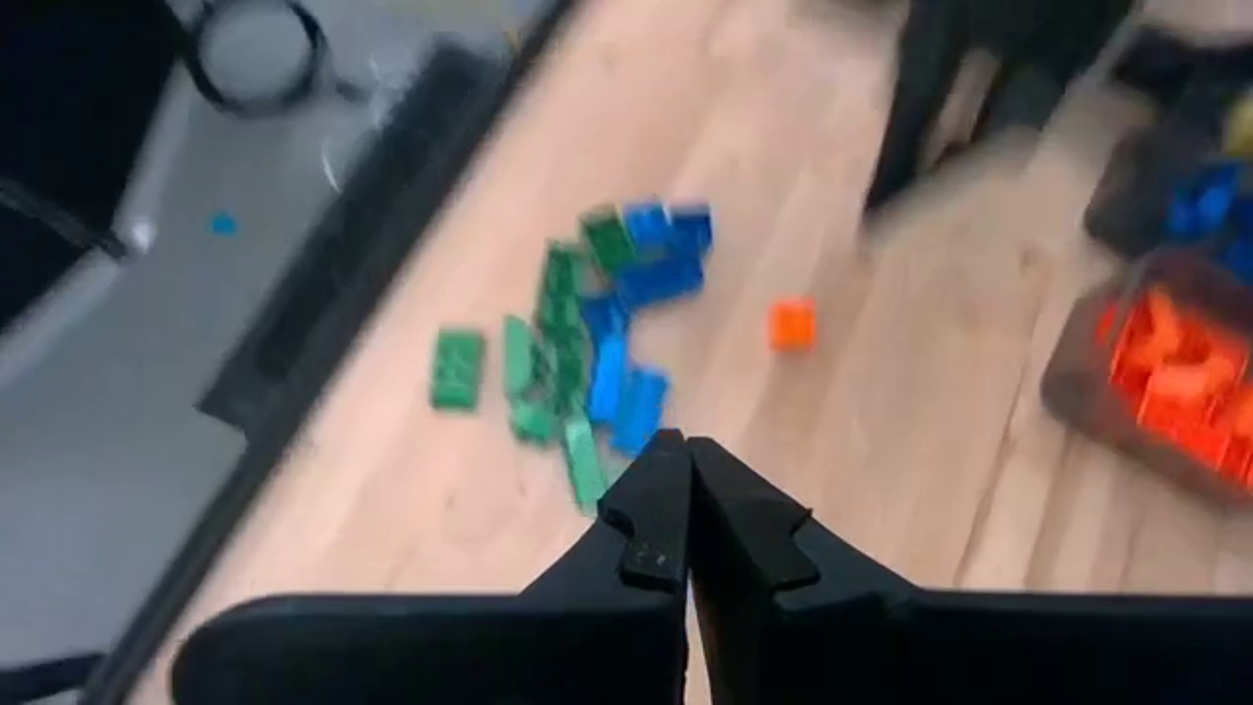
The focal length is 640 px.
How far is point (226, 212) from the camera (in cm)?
143.0
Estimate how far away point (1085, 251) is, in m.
0.55
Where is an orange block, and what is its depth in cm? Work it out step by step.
Location: (793, 322)
Endpoints: (792, 300), (792, 349)
Apparent span = 349 − 300 = 49 px
Real span ≈ 4.0 cm
Distance = focal length × real span / apparent span = 640 × 4.0 / 49 = 52.2 cm
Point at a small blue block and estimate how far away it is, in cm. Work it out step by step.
Location: (611, 353)
Endpoints: (600, 421), (616, 334)
Apparent span = √((616 − 600)² + (421 − 334)²) = 88 px
Real span ≈ 6.6 cm
Distance = focal length × real span / apparent span = 640 × 6.6 / 88 = 48.0 cm
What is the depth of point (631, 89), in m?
0.57
